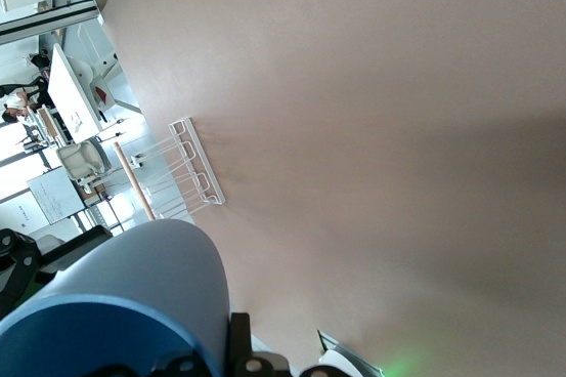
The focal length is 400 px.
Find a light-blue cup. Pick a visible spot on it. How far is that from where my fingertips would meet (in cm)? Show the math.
Where the fingertips would meet: pixel (230, 336), depth ≈ 16.4 cm
Light-blue cup: pixel (145, 298), depth ≈ 11.6 cm
Ahead = object depth − fingertip depth = 11.6 − 16.4 = -4.8 cm
Right of the fingertips ≈ -2.2 cm
Down from the fingertips ≈ -2.9 cm
Total distance = √(ahead² + right² + down²) = √((-4.8)² + (-2.2)² + (-2.9)²) = 6.0 cm
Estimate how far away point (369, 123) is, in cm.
47.2
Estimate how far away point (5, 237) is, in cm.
26.4
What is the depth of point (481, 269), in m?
0.436
